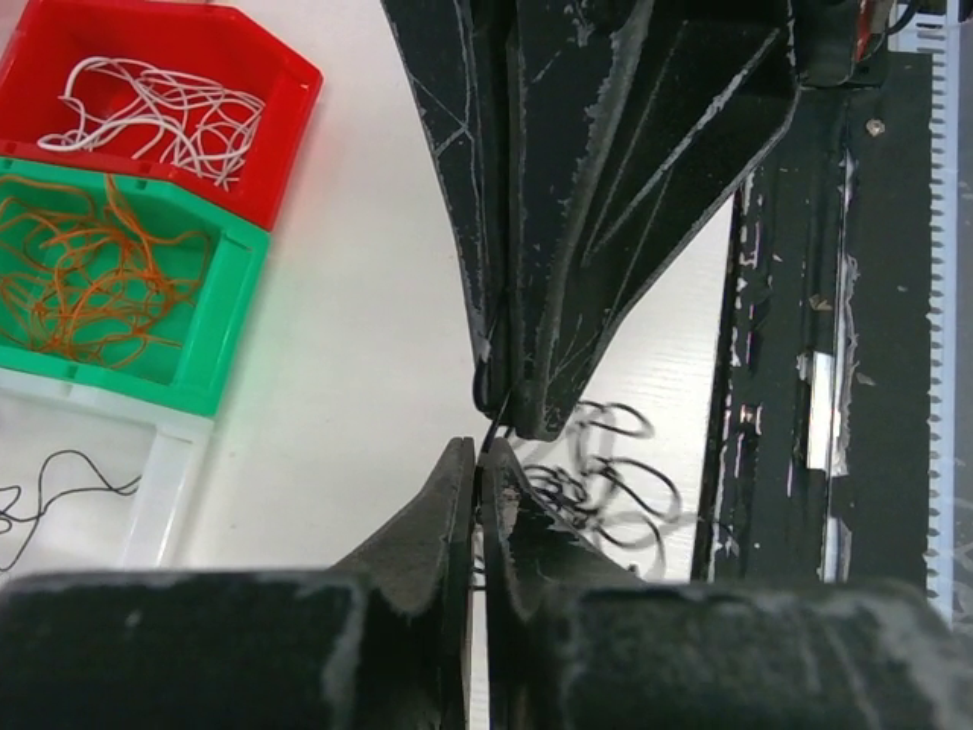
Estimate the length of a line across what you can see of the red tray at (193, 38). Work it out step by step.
Real size ~ 18.4 cm
Edges: (5, 53), (302, 132)
Size in the image = sqrt((302 - 5)**2 + (132 - 53)**2) = 307 px
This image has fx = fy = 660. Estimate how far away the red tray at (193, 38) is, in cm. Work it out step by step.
Distance = focal length * real size / size in the image = 660 * 18.4 / 307 = 39.6 cm
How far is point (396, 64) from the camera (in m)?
0.467
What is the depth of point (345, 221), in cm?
43.9
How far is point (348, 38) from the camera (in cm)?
47.5
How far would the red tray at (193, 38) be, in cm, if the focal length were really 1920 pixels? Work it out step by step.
Distance = focal length * real size / size in the image = 1920 * 18.4 / 307 = 115.1 cm
